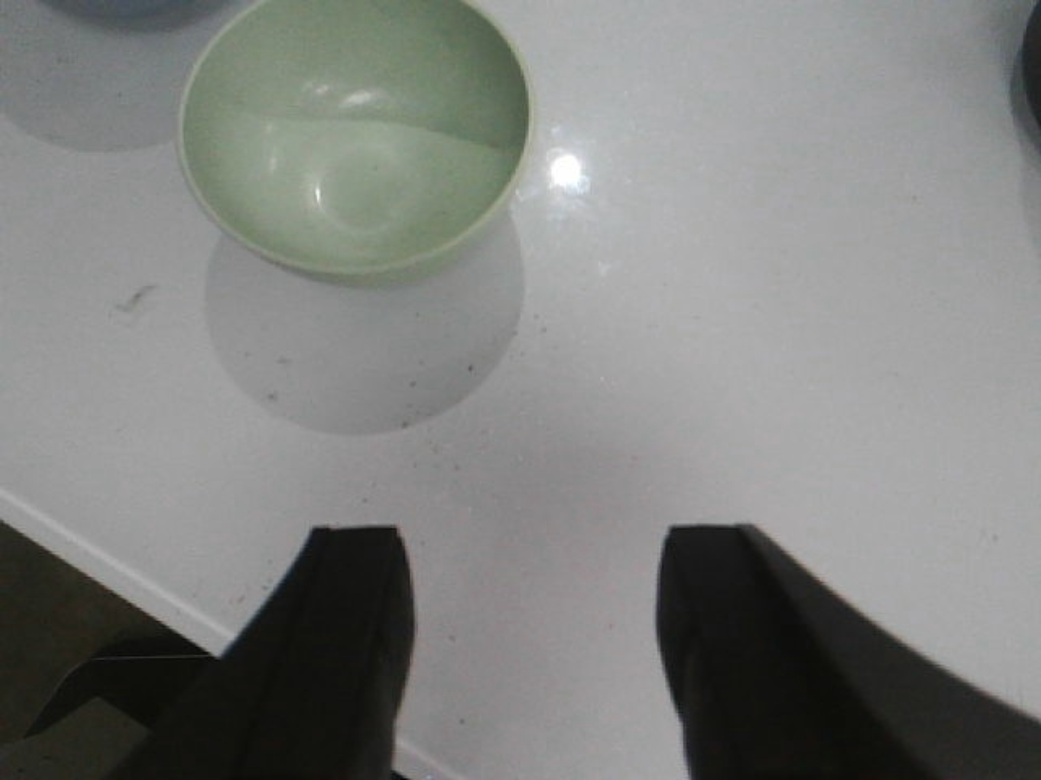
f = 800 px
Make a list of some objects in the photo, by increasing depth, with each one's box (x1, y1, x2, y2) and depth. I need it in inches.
1. light green bowl: [179, 0, 532, 281]; 14.3 in
2. black round object: [1021, 2, 1041, 124]; 14.4 in

